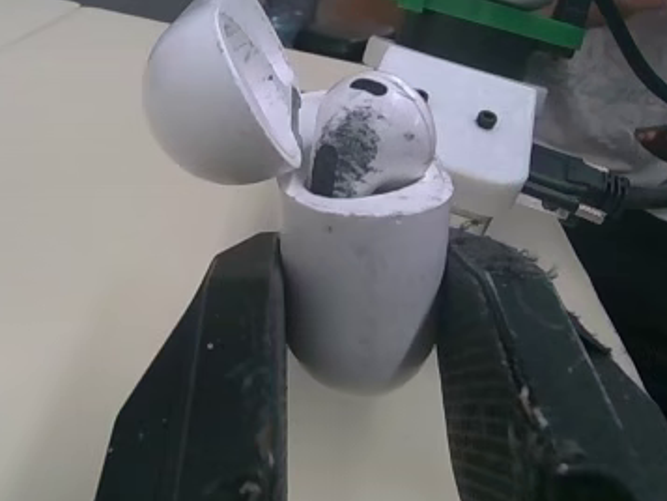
<question>Estimate depth: the surface at [264, 161].</question>
<answer>0.081 metres</answer>
<question>Is there a white earbud case in this image? Answer yes or no.</question>
<answer>yes</answer>
<question>Could you check which is nearer to the camera, the surface at [413, 64] or the surface at [497, 275]?</question>
<answer>the surface at [497, 275]</answer>
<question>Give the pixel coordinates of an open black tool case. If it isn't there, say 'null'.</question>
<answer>null</answer>
